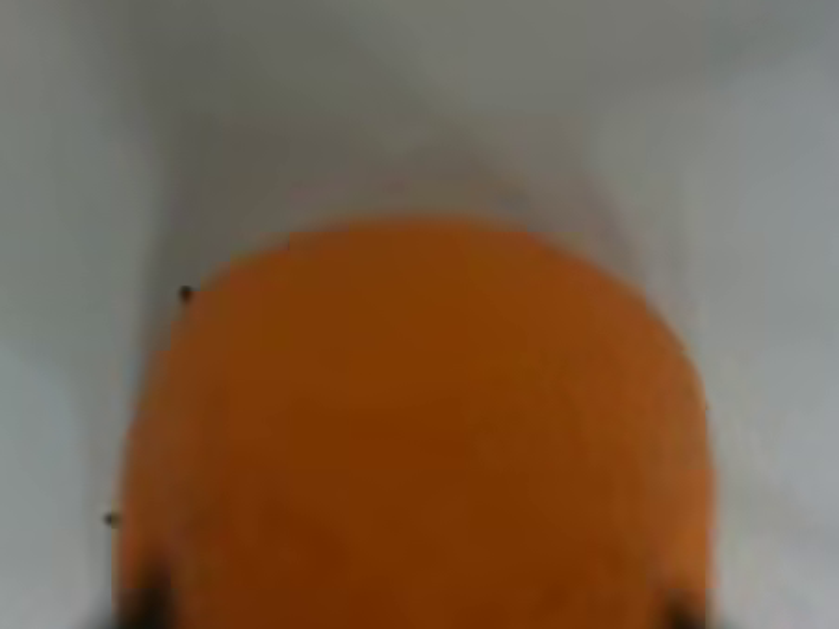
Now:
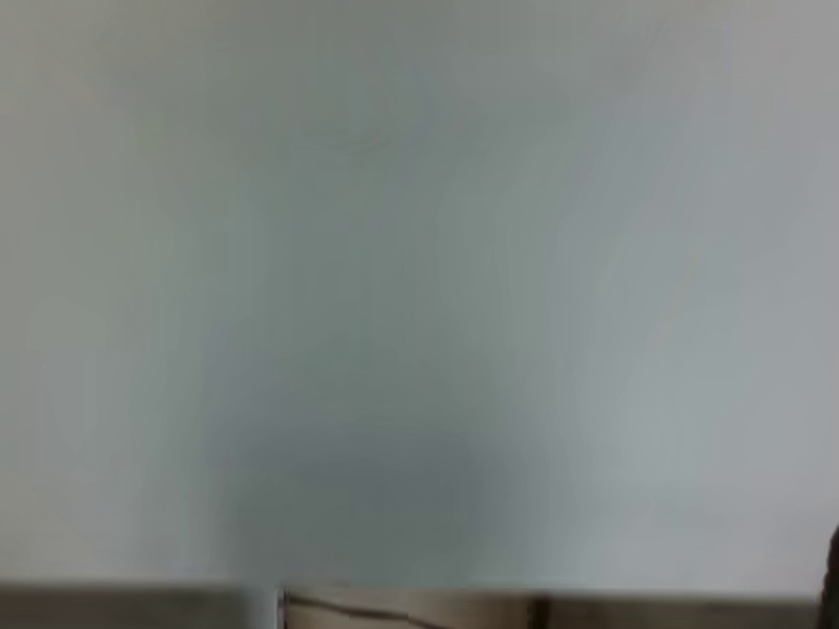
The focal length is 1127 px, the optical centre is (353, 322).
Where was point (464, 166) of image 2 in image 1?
out of view
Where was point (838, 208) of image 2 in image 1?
out of view
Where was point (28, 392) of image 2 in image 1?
out of view
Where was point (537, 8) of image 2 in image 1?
out of view
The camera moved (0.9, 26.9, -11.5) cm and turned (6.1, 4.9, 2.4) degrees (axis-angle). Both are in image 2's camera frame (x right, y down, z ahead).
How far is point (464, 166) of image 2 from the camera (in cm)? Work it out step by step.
In image 1: out of view, so can't triangulate
Estimated depth: about 27.9 cm
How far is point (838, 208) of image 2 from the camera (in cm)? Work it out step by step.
In image 1: out of view, so can't triangulate
Estimated depth: about 28.2 cm
